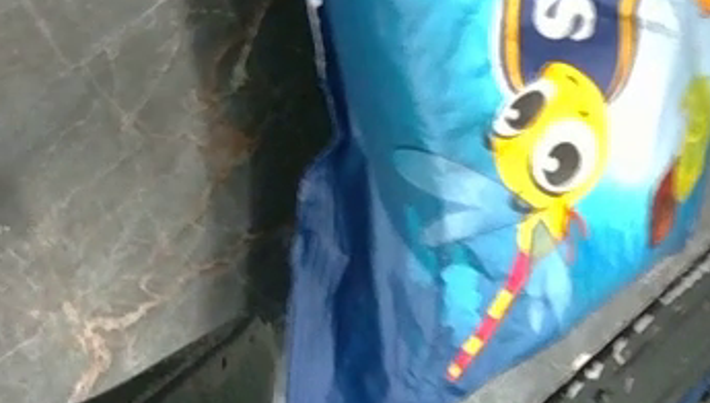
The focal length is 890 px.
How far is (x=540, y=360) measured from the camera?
0.295m

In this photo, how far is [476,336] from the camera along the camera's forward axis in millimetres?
213

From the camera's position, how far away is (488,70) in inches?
7.64

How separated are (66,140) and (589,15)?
0.374ft

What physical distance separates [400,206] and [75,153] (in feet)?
0.211

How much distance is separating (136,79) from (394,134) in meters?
0.051

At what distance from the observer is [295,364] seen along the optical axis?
19.9 centimetres

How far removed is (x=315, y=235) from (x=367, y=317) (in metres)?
0.022

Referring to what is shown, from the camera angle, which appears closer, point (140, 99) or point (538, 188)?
point (140, 99)

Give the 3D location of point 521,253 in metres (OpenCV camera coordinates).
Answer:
(0.041, 0.013, 0.214)

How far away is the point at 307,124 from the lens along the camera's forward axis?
0.695 feet

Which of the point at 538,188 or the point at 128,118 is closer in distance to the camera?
the point at 128,118

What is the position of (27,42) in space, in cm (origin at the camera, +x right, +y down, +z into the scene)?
(-5.6, -2.8, 16.9)

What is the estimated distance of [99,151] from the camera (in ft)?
0.597

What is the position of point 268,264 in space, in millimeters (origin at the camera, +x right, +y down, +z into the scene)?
(-19, 15, 214)

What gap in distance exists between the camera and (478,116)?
0.196 metres

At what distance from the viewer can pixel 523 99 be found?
0.200 meters

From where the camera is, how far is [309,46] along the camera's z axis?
0.681 ft

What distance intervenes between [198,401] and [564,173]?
0.124m
